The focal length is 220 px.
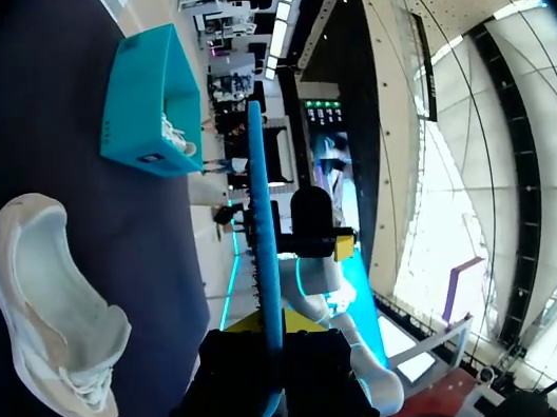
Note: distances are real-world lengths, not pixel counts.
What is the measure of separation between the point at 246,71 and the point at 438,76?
19.092 ft

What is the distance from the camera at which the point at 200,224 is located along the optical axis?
4272 mm

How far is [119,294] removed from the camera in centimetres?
32.3

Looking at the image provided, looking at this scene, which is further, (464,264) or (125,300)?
(464,264)

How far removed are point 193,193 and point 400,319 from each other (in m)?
5.539

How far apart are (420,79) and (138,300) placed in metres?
6.848

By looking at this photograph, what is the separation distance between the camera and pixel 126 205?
40.8 centimetres

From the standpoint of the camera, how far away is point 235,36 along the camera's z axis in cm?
493.0

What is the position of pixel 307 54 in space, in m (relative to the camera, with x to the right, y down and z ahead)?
(1.055, -5.640, 6.659)

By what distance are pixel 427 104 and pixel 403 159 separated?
5.784ft

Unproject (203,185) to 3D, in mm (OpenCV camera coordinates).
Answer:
(-1667, -517, 4747)

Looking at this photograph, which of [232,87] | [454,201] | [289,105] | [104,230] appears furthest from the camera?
[289,105]

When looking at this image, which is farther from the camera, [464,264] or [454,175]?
[454,175]

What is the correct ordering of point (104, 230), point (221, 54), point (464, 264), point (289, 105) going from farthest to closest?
point (289, 105) → point (221, 54) → point (464, 264) → point (104, 230)

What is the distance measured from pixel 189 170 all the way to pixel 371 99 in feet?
20.718

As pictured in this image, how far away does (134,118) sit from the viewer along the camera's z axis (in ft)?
1.037

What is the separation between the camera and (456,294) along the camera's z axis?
1.564m

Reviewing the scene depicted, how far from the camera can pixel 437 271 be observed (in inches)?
161.38

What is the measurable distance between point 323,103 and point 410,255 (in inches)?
214.66

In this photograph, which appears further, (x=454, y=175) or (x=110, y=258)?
(x=454, y=175)

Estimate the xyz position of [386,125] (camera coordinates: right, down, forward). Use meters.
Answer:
(2.831, -2.217, 5.109)

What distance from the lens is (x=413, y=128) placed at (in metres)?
4.893

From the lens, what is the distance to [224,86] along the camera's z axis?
20.627 ft
